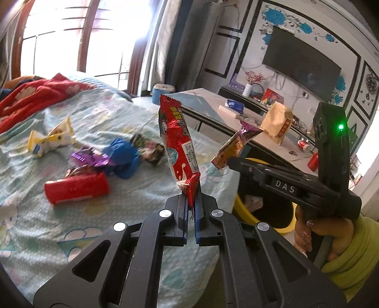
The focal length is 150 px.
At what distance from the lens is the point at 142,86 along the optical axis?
6.243ft

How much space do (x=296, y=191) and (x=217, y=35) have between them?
2765mm

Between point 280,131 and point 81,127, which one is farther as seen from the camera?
point 280,131

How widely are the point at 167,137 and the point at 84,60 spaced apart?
5.678 feet

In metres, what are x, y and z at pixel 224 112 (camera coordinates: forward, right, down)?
(1.024, 0.257, -0.281)

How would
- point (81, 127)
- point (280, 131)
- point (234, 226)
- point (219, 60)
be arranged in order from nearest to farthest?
point (234, 226)
point (81, 127)
point (280, 131)
point (219, 60)

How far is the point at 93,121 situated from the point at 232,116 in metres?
0.914

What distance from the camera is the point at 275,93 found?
1.882 metres

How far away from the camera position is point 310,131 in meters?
1.731

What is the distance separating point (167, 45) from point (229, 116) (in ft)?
4.482

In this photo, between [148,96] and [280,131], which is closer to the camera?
[280,131]

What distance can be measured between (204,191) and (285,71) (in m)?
2.351

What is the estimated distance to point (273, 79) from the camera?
1.817m

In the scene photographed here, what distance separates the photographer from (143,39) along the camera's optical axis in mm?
1484

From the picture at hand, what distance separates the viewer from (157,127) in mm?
351

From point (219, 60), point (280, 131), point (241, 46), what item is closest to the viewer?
point (280, 131)

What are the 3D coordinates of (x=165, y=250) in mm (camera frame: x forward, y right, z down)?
(142, -28, 118)

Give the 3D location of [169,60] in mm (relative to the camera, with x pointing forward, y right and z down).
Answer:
(1781, -290, -1293)

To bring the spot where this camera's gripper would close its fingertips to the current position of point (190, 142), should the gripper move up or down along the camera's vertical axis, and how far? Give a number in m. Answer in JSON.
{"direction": "up", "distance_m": 0.042}

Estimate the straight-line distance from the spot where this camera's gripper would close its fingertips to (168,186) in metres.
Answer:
0.100

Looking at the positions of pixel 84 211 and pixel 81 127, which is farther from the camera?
pixel 81 127

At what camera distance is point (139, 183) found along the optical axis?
210 mm

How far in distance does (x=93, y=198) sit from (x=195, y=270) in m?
0.163

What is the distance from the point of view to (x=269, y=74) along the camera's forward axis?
5.923 ft

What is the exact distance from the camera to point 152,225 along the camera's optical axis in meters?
0.068

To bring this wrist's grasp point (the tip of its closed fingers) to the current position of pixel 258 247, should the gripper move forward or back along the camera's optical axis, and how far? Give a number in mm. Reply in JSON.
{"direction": "back", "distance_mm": 74}

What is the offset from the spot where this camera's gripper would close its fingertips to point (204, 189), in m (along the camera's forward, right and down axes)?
(0.104, 0.024, 0.029)
